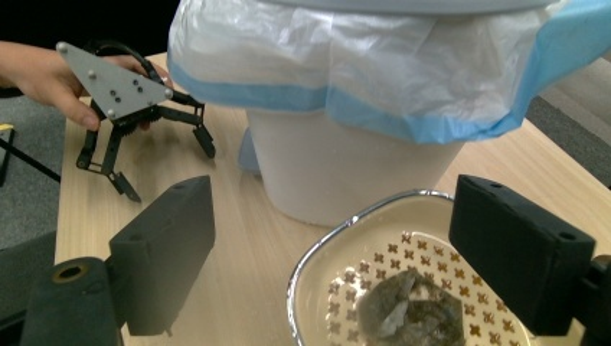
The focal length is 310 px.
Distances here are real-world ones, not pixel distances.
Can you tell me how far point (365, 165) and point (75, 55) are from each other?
10.26 inches

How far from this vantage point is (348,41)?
0.450 ft

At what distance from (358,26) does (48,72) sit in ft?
1.070

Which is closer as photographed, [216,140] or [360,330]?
[360,330]

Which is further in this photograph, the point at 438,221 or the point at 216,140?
the point at 216,140

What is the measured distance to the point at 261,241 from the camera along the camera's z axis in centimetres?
32.9

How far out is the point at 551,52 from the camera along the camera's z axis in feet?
0.419

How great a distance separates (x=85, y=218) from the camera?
1.121 ft

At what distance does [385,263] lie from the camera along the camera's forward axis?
0.693 ft

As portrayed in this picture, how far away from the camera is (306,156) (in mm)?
239

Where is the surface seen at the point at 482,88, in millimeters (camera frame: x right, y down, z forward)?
(89, -42, 156)

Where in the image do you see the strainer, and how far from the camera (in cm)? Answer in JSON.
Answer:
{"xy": [389, 250], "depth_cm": 21.9}

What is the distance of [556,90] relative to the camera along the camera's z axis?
143.4 cm

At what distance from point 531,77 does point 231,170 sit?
0.312 m

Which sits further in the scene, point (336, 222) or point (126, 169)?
point (126, 169)

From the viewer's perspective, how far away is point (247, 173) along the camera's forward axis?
14.99 inches

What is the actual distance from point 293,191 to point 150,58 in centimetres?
39.2

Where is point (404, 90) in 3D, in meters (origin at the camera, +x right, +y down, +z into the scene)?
(0.048, -0.040, 0.151)

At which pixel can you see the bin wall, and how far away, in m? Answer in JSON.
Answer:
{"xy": [345, 163], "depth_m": 0.235}
